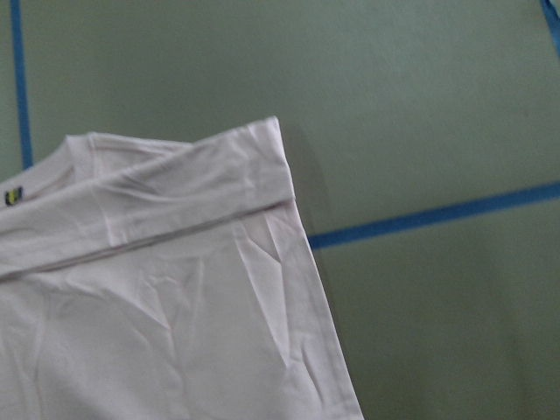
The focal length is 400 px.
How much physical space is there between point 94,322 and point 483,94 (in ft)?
1.01

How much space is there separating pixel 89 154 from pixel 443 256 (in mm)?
267

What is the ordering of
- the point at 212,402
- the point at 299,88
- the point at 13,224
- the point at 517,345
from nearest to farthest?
1. the point at 517,345
2. the point at 212,402
3. the point at 299,88
4. the point at 13,224

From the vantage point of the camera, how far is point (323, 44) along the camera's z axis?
0.29 metres

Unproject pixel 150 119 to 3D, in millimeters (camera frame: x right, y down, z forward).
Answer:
(-99, -68, 309)

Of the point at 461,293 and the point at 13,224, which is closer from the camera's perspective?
the point at 461,293

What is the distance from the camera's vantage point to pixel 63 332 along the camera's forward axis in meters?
0.29

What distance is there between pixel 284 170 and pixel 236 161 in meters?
0.04

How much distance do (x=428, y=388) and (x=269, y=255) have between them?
0.417 feet

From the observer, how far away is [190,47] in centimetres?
31.1

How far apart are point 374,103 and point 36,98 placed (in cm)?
27.3

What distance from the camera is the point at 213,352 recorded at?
10.71 inches

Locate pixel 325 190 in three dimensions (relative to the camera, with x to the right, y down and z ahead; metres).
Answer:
(0.030, -0.012, 0.275)

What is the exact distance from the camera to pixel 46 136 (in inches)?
12.81

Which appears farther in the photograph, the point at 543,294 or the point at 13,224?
the point at 13,224

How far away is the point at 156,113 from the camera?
309mm

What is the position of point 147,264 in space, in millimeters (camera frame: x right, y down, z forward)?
(-96, 40, 289)

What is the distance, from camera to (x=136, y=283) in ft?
0.95

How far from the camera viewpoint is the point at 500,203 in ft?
0.82

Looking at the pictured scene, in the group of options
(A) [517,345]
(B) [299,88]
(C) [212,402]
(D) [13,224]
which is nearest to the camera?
(A) [517,345]

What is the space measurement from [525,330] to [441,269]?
0.189 ft

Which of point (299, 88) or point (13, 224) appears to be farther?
point (13, 224)

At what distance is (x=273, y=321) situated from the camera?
0.27 m
